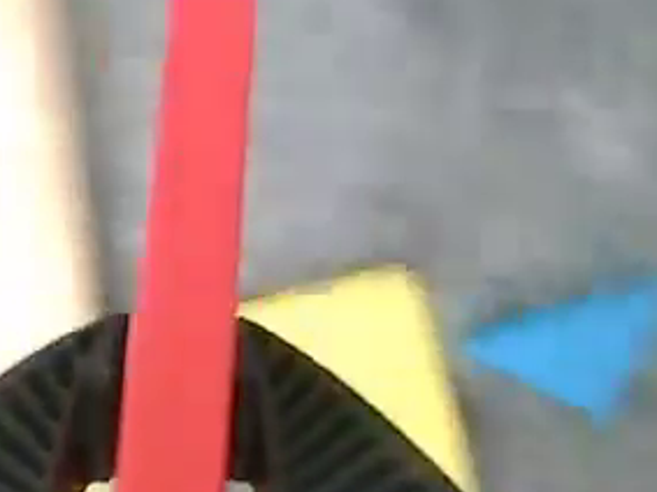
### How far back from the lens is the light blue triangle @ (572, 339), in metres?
0.235

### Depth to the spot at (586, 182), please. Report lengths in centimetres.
23.4

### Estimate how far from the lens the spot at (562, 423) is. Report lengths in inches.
9.8

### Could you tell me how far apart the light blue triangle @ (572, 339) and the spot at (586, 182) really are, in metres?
0.034

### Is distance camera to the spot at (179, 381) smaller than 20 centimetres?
yes

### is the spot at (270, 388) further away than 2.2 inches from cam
yes

